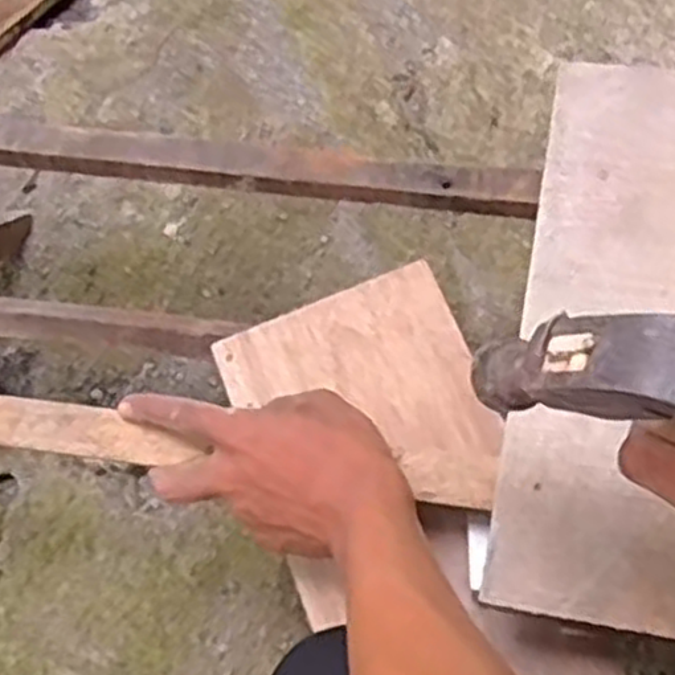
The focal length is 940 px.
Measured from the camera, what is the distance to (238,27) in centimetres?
90.6

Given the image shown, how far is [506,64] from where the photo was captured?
84.5cm

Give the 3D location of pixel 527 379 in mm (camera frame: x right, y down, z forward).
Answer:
(72, 16, 351)

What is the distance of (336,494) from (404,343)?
0.505 feet

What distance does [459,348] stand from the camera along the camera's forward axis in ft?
1.92

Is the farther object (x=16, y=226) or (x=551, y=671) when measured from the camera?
(x=16, y=226)

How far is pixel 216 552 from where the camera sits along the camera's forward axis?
697mm

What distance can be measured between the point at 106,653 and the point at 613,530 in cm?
39.1

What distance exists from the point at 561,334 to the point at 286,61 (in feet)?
2.02

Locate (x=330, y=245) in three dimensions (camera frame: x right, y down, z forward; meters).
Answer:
(-0.005, -0.078, 0.795)

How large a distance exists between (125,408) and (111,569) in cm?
21.4

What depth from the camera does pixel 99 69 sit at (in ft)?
2.97

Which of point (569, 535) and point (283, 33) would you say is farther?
point (283, 33)

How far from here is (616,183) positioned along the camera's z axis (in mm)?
553

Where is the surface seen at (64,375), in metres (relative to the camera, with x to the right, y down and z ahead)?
(-0.221, 0.031, 0.781)

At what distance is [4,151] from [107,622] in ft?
1.10

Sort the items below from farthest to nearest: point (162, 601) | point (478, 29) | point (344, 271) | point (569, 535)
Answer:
point (478, 29), point (344, 271), point (162, 601), point (569, 535)

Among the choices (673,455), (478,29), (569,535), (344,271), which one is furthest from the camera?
(478,29)

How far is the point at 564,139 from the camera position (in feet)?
1.88

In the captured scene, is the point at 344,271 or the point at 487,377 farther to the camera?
the point at 344,271

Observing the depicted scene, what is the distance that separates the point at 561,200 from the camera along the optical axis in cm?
55.4

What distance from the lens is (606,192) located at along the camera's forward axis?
0.55 metres

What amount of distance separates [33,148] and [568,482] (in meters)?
0.41
